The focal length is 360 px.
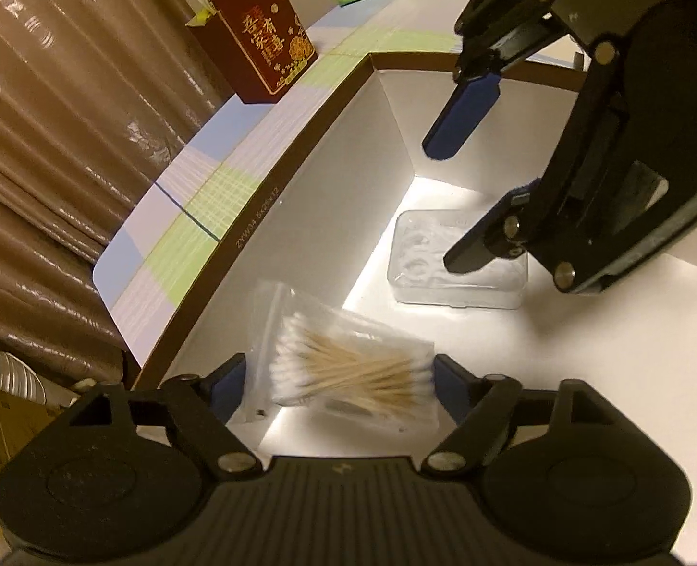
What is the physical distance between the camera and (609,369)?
16.0 cm

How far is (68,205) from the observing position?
828 millimetres

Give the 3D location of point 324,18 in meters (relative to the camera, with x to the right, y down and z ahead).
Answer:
(-0.040, -0.452, 0.490)

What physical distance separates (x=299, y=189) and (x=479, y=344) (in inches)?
5.32

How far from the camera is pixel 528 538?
0.131 ft

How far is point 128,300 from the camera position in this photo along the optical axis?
34.0cm

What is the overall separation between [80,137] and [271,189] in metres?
1.03

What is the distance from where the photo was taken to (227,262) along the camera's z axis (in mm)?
146

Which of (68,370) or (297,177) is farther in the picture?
(68,370)

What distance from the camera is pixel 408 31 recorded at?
381mm

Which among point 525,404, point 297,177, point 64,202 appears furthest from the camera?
point 64,202

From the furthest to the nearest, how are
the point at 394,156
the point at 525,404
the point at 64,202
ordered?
1. the point at 64,202
2. the point at 394,156
3. the point at 525,404

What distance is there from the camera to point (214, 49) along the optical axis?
33.7 cm

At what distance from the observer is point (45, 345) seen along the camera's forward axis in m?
0.79

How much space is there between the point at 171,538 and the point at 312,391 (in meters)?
0.09

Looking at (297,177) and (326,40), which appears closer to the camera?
(297,177)

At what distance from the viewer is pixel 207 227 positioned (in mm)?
341

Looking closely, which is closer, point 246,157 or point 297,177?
point 297,177

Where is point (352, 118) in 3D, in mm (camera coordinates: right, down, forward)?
(3, -89, 180)

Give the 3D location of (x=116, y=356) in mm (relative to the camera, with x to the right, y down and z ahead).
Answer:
(-855, 277, 1101)

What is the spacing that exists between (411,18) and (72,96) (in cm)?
91.5

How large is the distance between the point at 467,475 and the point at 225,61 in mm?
456

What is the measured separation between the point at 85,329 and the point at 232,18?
45.29 inches
